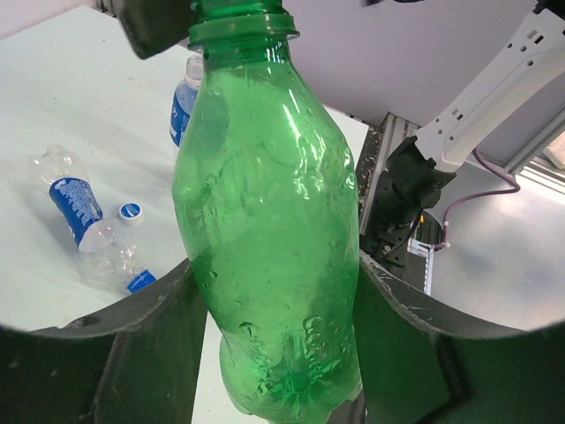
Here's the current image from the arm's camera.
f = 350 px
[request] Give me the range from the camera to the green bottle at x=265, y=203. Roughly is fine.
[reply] 97 mm
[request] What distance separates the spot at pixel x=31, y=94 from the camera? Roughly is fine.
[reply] 570 mm
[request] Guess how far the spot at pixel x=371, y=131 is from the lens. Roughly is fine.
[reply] 755 mm
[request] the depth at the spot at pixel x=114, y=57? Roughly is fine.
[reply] 681 mm
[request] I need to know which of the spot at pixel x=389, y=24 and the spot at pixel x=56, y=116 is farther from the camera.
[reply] the spot at pixel x=389, y=24
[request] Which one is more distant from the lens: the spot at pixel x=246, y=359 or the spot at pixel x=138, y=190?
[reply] the spot at pixel x=138, y=190
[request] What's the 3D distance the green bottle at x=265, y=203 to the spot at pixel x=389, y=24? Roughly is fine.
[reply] 708 mm
